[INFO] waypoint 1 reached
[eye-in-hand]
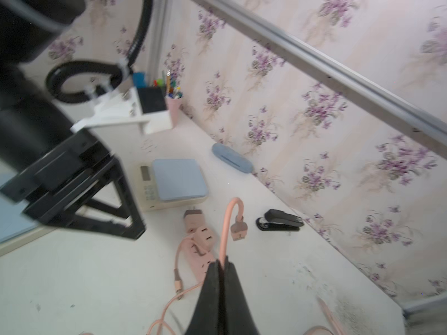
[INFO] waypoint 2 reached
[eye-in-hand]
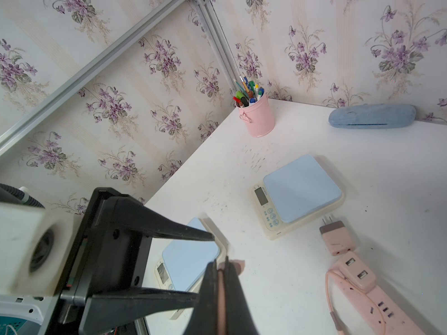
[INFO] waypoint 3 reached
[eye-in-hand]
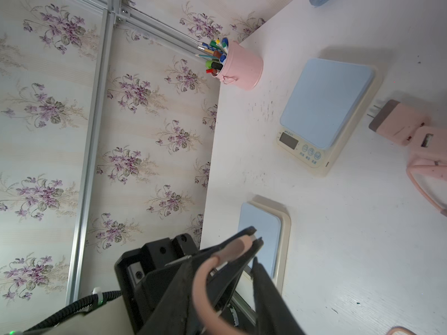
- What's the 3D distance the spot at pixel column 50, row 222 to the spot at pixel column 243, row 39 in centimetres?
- 80.6 cm
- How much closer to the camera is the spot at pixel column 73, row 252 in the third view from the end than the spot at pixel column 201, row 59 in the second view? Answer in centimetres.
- 37.5 cm
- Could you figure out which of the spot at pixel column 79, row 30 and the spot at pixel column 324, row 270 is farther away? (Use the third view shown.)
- the spot at pixel column 79, row 30
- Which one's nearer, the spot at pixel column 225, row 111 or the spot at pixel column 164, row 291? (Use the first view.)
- the spot at pixel column 164, row 291
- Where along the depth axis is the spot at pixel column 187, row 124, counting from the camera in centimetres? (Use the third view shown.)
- 73.3 cm
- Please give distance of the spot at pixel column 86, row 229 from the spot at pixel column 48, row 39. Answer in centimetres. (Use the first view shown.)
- 13.0 cm
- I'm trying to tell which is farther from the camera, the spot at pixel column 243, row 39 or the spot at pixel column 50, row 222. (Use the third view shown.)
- the spot at pixel column 243, row 39
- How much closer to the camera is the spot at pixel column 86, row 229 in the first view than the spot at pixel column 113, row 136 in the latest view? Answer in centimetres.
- 45.6 cm
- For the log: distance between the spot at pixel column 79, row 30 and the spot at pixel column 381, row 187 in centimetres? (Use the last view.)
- 80.7 cm
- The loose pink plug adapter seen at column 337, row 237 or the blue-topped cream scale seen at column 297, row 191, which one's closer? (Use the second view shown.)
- the loose pink plug adapter
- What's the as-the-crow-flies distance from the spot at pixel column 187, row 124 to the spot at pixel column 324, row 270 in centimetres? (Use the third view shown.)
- 60.7 cm
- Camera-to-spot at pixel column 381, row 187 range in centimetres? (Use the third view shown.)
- 27.1 cm
